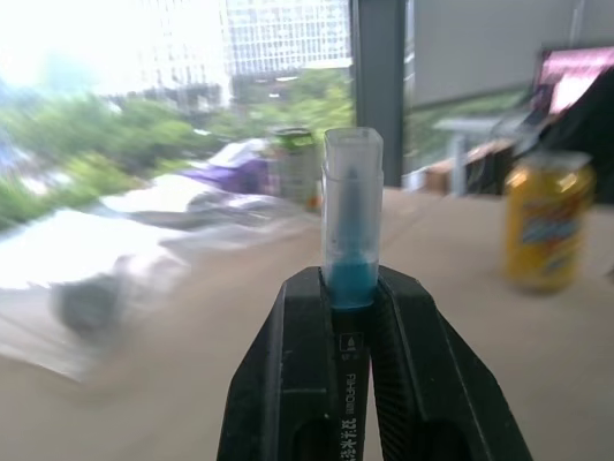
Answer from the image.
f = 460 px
Say the depth of the surface at (141, 262). Answer in centimeters.

Its depth is about 40.3 centimetres.

farther from camera: the surface at (35, 292) or the surface at (414, 323)?

The surface at (35, 292) is deeper.

Could you work out the distance between the surface at (414, 323) and the surface at (141, 262)? Answer in centimeters.

It's about 37.1 centimetres.

